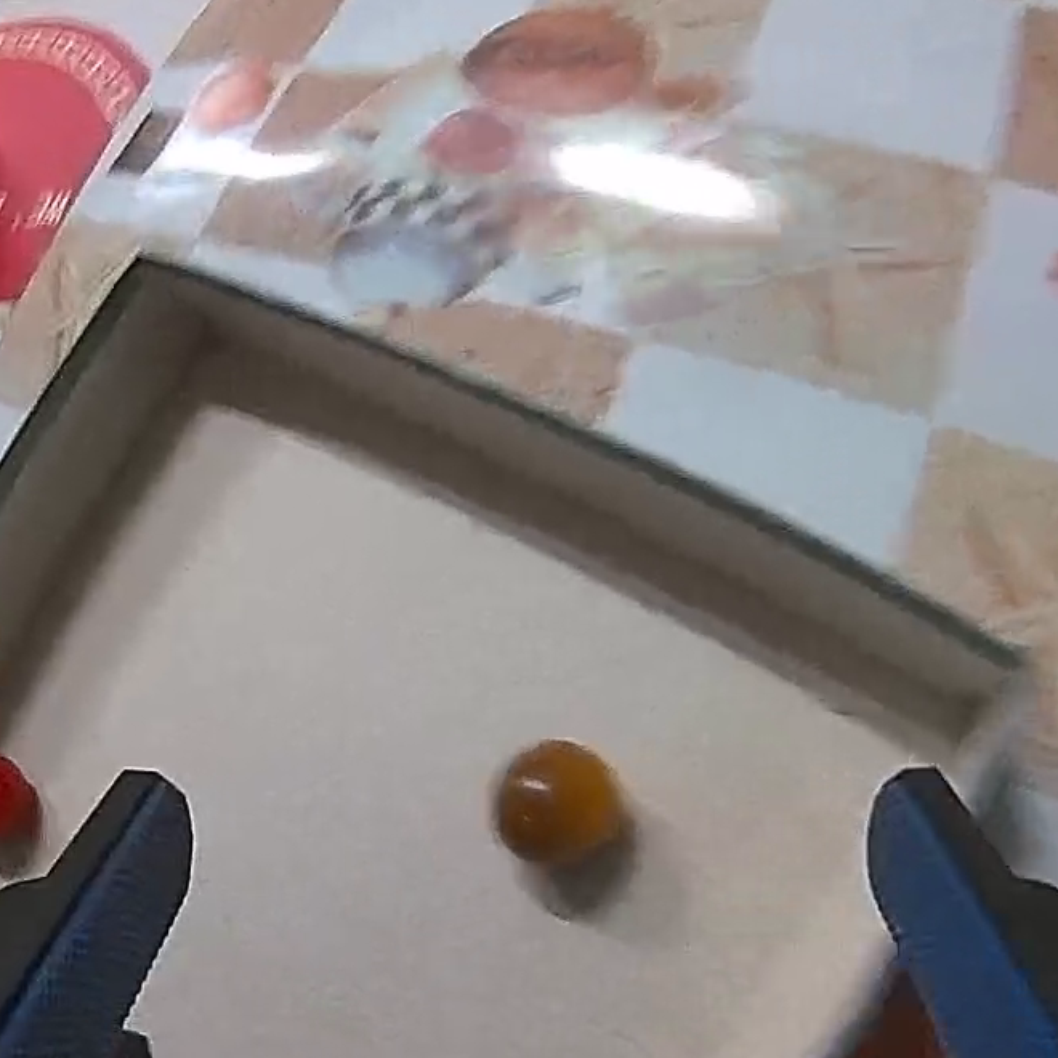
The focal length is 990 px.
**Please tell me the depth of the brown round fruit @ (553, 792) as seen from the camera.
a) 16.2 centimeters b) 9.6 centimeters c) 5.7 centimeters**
a)

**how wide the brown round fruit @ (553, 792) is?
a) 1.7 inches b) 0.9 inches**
b)

